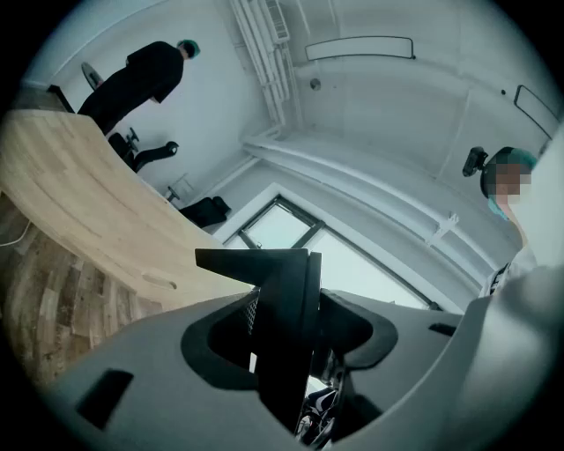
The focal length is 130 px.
The surface at column 261, row 157 closer than 3m to the lens? Format: JSON
Answer:
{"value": true}
Please identify which of the surface at column 278, row 219 and the surface at column 359, row 232 is nearest the camera. Format: JSON
Answer:
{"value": "surface at column 359, row 232"}
Depth reading at the surface at column 237, row 113 in meters? Format: JSON
Answer:
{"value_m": 1.93}
The surface at column 277, row 199 is how far from the camera in meters? Format: JSON
Answer:
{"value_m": 2.22}
Tell me how far it is between the surface at column 237, row 113 and the surface at column 277, row 199. Report lengths in meters. Format: JSON
Answer:
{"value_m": 1.79}
From where this photo was taken, how far away is the surface at column 262, row 101 in meters? Format: JSON
Answer:
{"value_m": 2.06}
